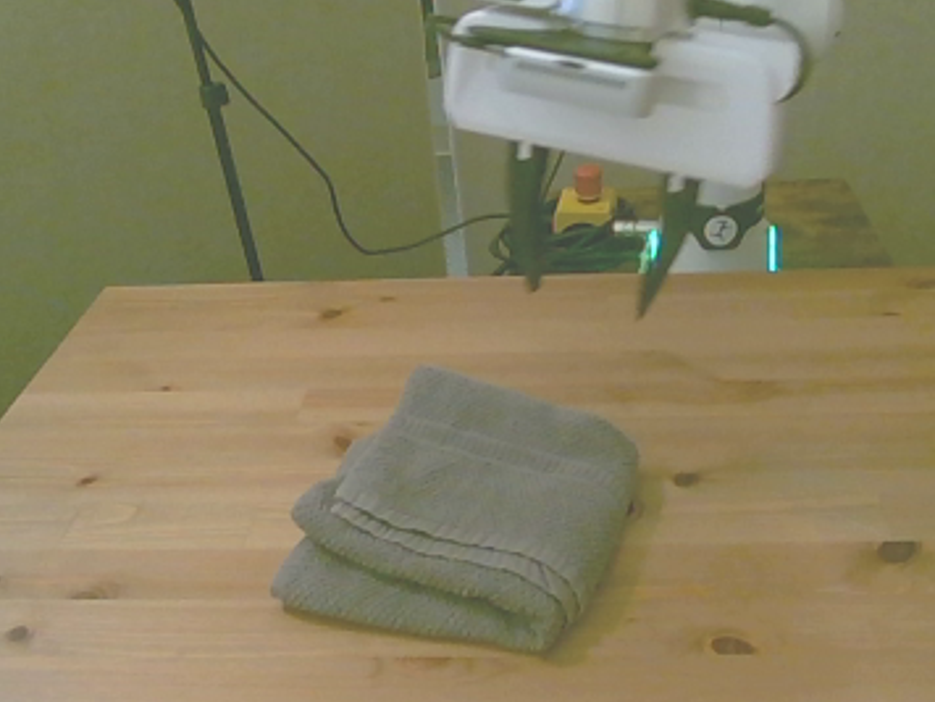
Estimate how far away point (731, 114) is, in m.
0.558
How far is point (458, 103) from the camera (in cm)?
61.9
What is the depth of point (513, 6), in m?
0.576
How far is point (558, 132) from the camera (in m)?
0.601
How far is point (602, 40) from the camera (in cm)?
56.3
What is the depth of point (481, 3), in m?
0.581
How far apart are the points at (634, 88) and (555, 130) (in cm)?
5.3
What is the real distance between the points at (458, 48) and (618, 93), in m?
0.100
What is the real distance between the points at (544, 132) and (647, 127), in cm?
6.3
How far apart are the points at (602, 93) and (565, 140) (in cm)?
3.6
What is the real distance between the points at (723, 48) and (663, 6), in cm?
3.9
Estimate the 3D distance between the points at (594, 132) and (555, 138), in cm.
2.5
